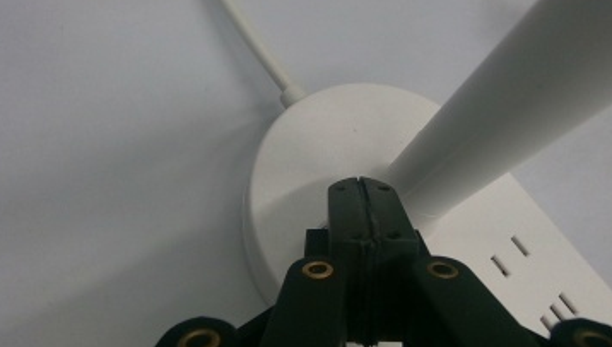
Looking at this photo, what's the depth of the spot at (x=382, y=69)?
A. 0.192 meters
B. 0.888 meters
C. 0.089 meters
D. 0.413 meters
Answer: A
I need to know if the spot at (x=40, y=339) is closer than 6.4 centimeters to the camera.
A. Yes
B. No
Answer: B
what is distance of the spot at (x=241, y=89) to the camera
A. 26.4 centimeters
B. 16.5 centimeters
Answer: B
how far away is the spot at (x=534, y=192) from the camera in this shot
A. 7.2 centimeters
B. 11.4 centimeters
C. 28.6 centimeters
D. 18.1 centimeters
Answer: D
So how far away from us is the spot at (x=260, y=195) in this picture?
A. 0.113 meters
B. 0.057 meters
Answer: A
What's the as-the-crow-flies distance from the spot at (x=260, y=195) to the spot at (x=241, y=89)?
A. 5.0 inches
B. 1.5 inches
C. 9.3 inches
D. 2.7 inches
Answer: D
